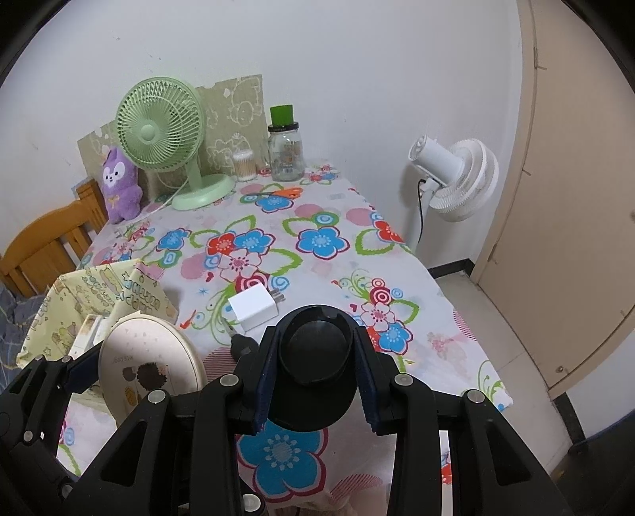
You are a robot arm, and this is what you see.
<question>Tell me how far it is between the white charger plug located at [254, 308] and the black round holder located at [316, 369]. Use metres.</question>
<answer>It's about 0.163 meters.</answer>
<question>Tell me the distance from the viewpoint to the black round holder located at [316, 369]. Use metres.</question>
<answer>It's about 0.109 meters away.</answer>
<question>Tell me if the white charger plug located at [254, 308] is nearer to the camera than 0.45 meters. Write 1 for yes and 0 for no.</question>
<answer>1</answer>
<question>If I drew a straight line from the white floor fan located at [457, 179] to the point at [514, 271], how long would it be, in metres?</question>
<answer>The distance is about 0.719 meters.</answer>
